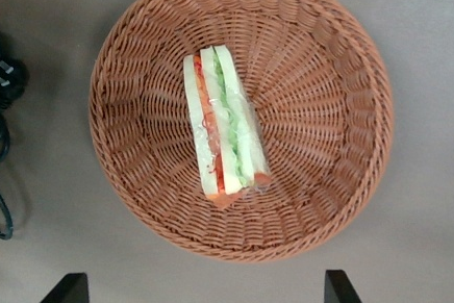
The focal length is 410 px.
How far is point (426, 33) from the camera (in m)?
0.395
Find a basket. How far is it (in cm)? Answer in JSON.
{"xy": [333, 156], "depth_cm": 43.5}
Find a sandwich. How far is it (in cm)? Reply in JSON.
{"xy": [224, 125], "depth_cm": 35.3}
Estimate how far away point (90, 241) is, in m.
0.511
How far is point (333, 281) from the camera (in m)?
0.137
